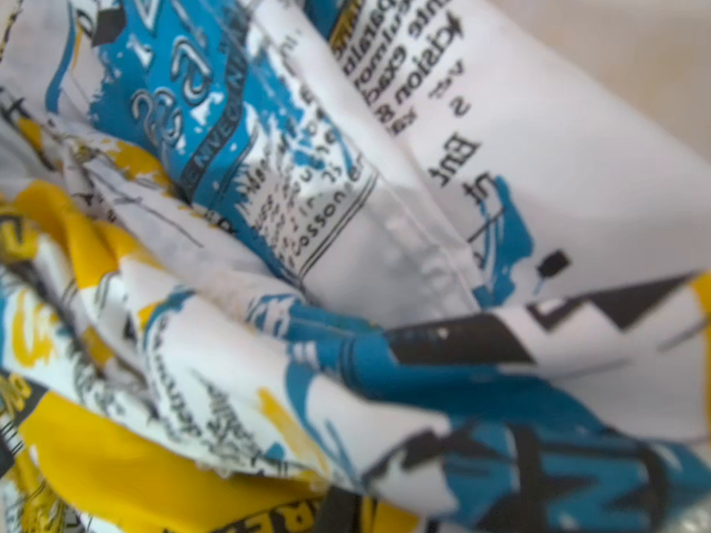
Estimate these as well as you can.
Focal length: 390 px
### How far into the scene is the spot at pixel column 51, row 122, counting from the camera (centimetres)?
14.2

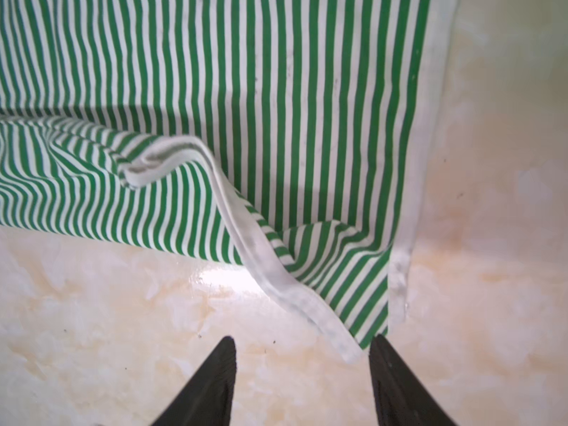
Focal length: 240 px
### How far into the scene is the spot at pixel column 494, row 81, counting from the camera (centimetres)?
11.4

